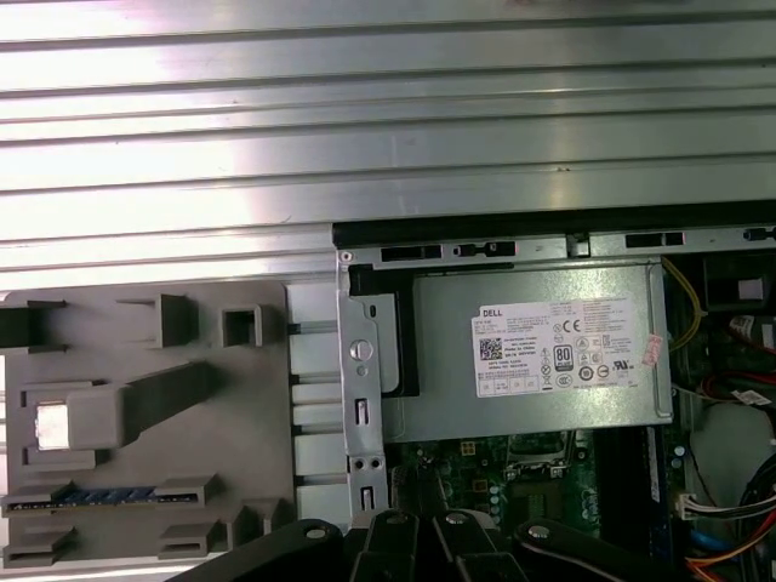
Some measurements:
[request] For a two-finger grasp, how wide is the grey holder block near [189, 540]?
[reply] approximately 2.3 cm
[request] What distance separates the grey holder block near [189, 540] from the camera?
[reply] approximately 34.4 cm
